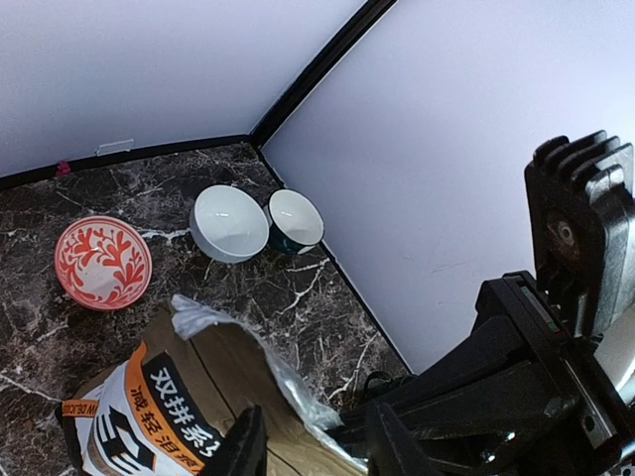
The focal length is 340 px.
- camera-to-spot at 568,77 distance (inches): 15.5
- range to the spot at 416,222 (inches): 24.5
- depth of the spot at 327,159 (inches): 27.1
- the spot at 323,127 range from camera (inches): 26.5
